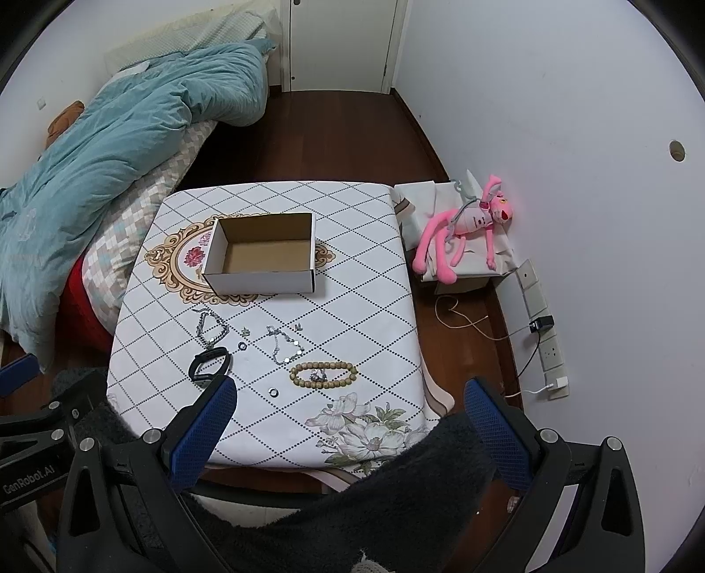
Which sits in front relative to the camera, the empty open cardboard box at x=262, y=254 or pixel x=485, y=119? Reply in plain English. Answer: That's the empty open cardboard box at x=262, y=254.
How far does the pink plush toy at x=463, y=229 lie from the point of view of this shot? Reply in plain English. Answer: It's 86.9 cm away.
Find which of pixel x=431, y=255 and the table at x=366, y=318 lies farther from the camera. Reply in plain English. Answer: Pixel x=431, y=255 is the more distant one.
